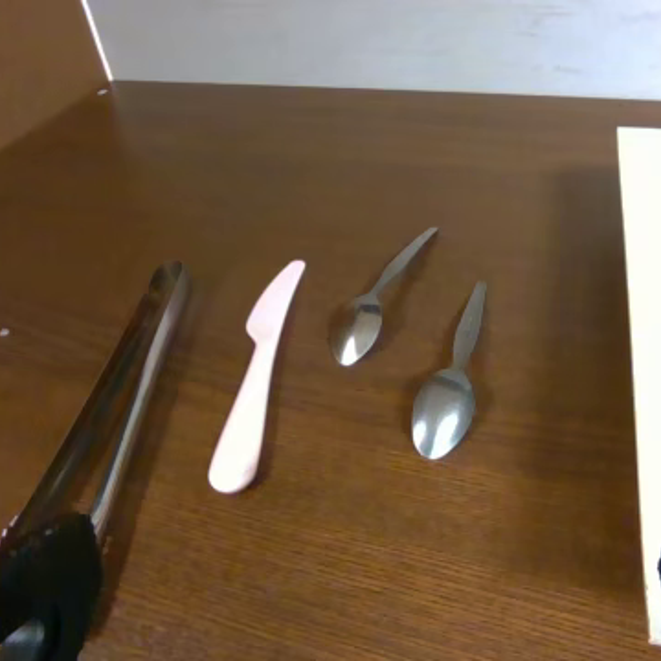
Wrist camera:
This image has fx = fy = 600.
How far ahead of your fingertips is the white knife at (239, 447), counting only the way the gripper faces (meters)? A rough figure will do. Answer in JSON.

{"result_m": 0.15}

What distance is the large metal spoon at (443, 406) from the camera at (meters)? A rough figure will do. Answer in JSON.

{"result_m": 0.27}

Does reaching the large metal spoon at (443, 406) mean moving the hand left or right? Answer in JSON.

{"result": "right"}

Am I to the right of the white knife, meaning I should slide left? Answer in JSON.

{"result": true}

